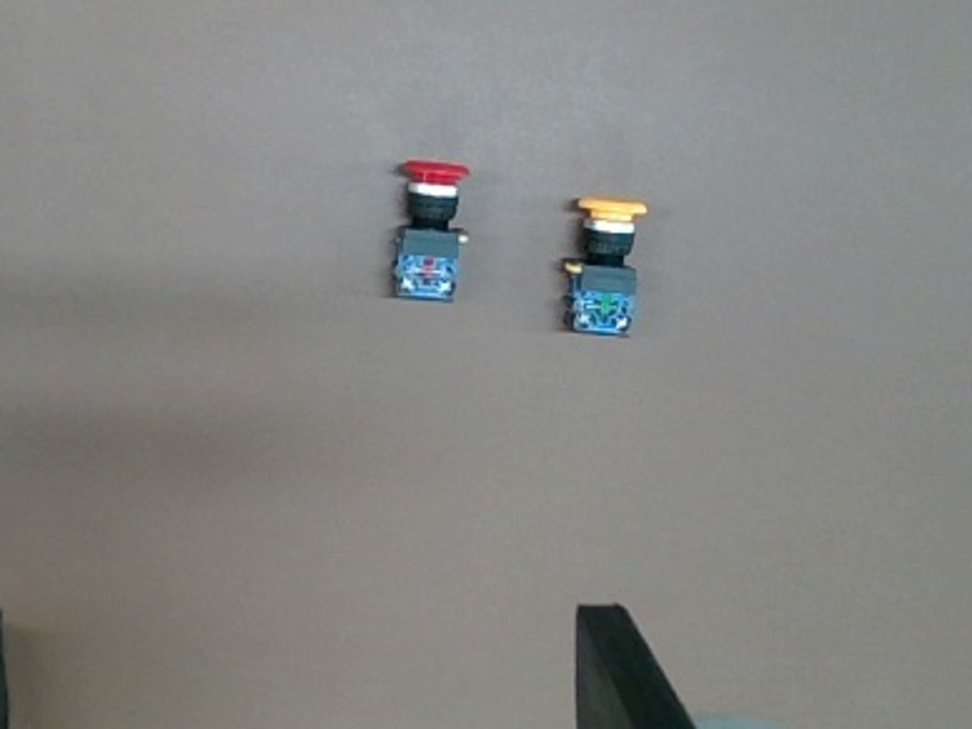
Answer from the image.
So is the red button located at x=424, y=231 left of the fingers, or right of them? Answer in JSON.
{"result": "right"}
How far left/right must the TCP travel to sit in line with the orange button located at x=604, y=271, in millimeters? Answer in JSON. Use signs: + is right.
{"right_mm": 156}
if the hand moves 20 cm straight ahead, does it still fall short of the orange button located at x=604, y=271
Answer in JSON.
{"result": true}
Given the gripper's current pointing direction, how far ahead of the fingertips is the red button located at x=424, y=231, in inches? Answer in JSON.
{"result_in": 15.0}
